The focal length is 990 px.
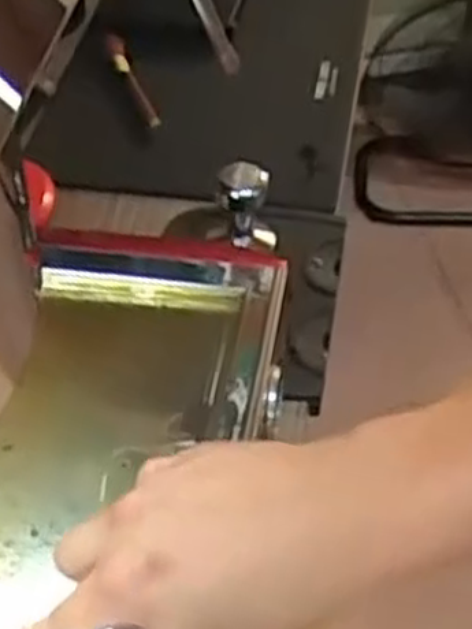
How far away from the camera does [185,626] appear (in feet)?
1.124

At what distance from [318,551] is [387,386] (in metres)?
1.613

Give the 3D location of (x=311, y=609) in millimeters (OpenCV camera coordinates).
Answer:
(26, 102, 340)

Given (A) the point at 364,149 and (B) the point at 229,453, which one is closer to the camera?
(B) the point at 229,453

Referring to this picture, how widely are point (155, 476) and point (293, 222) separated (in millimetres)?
511

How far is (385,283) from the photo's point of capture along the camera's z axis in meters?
1.951

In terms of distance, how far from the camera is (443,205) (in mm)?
2057

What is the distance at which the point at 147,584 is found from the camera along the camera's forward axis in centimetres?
33.9

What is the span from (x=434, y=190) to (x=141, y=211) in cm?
129.1

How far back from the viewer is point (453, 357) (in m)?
1.938

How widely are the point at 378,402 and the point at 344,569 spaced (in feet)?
5.263

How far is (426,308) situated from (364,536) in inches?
64.94

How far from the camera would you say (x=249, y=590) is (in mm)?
337

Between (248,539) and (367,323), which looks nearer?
(248,539)

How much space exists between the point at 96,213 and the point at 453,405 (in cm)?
113.2

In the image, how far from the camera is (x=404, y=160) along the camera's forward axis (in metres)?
2.135

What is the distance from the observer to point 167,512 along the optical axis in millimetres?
349

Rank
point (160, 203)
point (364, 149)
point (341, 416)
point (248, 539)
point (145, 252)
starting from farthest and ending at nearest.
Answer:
point (364, 149) > point (341, 416) > point (160, 203) > point (145, 252) > point (248, 539)

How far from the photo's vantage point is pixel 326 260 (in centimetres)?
82.3

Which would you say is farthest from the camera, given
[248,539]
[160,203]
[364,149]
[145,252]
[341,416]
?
[364,149]

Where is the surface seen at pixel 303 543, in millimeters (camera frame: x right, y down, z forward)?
(23, 78, 337)

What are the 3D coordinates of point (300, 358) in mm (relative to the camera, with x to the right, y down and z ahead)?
(48, 33, 742)

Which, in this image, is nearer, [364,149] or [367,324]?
[367,324]
